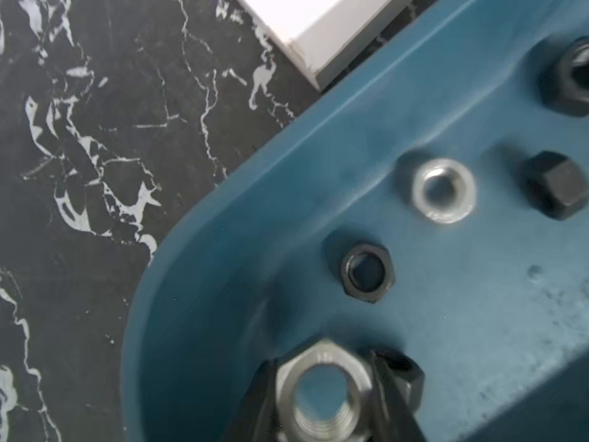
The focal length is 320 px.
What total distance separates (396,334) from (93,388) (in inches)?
5.76

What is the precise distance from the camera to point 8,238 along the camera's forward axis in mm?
185

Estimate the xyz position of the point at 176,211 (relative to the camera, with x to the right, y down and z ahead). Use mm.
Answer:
(-56, -5, 161)

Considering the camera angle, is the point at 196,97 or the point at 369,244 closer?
the point at 369,244

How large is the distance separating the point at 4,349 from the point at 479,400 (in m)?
0.227

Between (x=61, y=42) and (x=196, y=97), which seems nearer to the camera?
(x=196, y=97)

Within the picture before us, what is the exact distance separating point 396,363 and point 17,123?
0.222m

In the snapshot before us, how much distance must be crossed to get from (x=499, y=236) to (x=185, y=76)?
15.9 cm

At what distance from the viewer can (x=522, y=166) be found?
0.391ft

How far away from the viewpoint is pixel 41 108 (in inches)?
7.14

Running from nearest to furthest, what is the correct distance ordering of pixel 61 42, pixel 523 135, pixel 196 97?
pixel 523 135
pixel 196 97
pixel 61 42

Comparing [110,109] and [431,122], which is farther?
[110,109]

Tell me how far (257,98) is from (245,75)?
0.49 inches

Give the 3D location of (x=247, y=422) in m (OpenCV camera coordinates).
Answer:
(-0.009, 0.038, 0.070)

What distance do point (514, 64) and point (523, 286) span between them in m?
0.084

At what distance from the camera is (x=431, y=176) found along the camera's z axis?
0.410 ft

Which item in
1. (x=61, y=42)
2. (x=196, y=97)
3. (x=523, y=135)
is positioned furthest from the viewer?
(x=61, y=42)

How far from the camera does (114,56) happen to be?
0.170m

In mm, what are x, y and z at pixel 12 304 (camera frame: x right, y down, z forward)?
(-144, 39, 184)

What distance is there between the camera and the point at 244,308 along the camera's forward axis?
140mm

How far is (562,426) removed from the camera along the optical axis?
0.382ft

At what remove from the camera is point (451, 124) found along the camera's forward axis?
12.5cm

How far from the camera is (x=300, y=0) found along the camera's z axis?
0.130 metres
